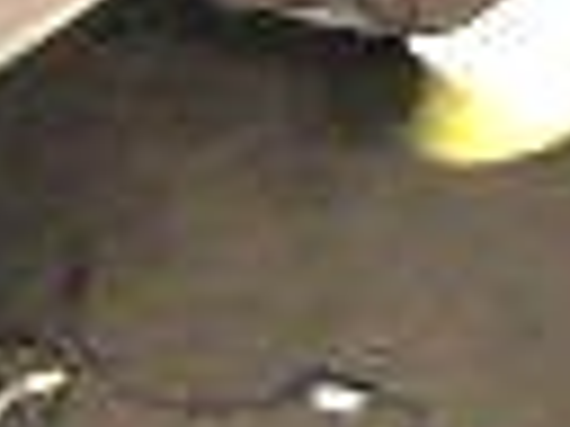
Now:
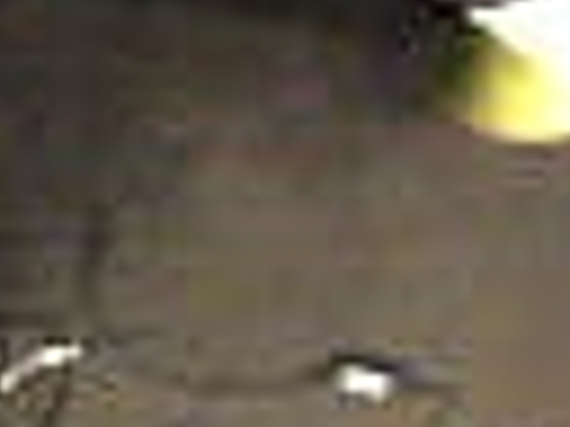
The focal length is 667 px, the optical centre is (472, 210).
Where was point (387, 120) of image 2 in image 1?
[349, 146]
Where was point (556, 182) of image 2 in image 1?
[517, 201]
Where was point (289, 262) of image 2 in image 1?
[264, 285]
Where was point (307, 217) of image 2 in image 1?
[279, 242]
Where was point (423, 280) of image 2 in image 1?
[391, 298]
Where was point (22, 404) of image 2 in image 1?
out of view
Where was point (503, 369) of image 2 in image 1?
[472, 382]
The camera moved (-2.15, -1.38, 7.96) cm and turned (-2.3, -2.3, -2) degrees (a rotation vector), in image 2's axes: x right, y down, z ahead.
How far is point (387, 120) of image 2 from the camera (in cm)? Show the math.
Match in image 1: (349, 146)
Lens distortion: small
Without the rotation = (349, 146) rotated by (2.3, 2.3, 2) degrees = (379, 116)
Disparity in x = 379 - 387 = -8 px, too small to triangulate
Depth ≈ 106.9 cm
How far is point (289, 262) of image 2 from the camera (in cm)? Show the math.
Match in image 1: (264, 285)
Lens distortion: too large to triangulate
Depth ≈ 112.3 cm
